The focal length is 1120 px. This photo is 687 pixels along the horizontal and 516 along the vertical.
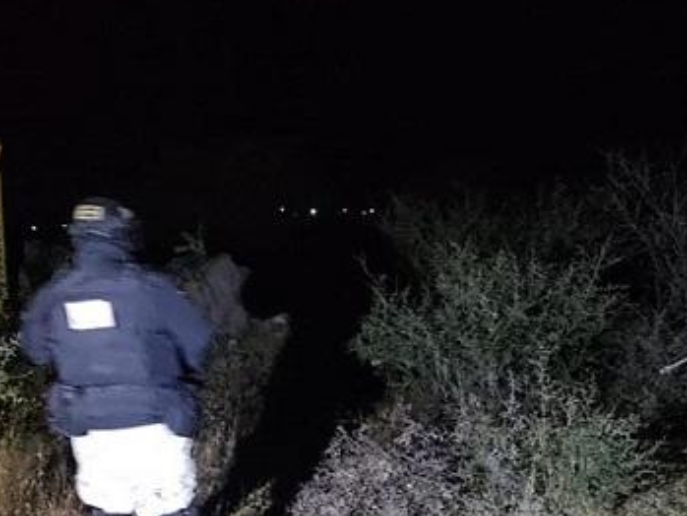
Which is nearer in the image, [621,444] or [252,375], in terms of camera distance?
[621,444]

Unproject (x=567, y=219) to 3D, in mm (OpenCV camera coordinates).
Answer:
(1956, -336, 9647)

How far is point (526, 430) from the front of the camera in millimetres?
6607

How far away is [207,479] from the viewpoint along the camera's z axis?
283 inches

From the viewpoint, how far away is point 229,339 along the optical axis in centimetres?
979

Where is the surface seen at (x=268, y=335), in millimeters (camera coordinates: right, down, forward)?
(-674, 713, 10269)

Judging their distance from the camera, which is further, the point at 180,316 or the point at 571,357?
the point at 571,357

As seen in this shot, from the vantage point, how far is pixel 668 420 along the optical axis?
7830mm

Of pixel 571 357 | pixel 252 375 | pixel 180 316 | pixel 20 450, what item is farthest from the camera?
pixel 252 375

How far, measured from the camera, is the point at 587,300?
7362mm

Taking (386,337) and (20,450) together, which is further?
(386,337)

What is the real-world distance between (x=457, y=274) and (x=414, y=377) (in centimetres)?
103

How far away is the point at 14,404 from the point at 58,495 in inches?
22.3

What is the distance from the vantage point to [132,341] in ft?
15.9

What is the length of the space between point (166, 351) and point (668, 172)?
5.72m

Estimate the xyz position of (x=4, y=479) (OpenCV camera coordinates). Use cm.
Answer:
(-174, 115, 592)

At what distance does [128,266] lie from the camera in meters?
4.90

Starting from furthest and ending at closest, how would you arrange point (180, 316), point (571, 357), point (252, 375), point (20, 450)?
point (252, 375) → point (571, 357) → point (20, 450) → point (180, 316)

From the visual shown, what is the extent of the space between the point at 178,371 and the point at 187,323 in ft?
0.71

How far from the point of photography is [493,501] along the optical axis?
6.40 m

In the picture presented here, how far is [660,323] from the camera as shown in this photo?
8.28 m

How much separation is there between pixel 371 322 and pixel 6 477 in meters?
2.74

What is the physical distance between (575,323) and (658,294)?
2122mm
